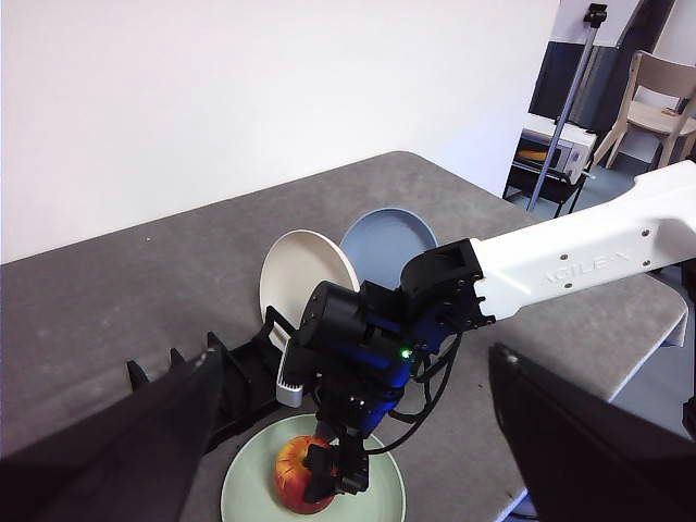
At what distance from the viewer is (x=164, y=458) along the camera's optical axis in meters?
0.098

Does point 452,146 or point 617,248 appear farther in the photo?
point 452,146

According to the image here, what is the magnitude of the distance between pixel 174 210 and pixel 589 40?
1403 millimetres

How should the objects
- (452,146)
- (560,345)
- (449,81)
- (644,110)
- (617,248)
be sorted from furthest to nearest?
1. (644,110)
2. (452,146)
3. (449,81)
4. (560,345)
5. (617,248)

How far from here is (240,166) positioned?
1035mm

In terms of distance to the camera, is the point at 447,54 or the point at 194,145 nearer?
the point at 194,145

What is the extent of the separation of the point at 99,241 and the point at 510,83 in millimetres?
1238

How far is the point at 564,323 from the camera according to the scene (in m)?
0.840

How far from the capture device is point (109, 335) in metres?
0.718

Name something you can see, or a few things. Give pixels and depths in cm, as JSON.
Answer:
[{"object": "plate rack", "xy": [234, 381], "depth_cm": 63.2}, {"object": "apple", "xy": [296, 476], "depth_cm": 50.7}]

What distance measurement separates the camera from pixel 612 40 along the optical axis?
1.604 m

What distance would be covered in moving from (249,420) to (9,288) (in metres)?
0.460

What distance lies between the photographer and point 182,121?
2.947 feet

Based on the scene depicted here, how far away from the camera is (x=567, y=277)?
0.401 metres

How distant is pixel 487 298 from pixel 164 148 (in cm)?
71.6

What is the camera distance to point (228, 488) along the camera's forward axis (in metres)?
0.541

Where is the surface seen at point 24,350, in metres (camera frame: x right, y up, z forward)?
(-0.455, -0.122, 0.680)

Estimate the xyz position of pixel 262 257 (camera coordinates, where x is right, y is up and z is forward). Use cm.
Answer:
(-17.1, 0.8, 90.2)
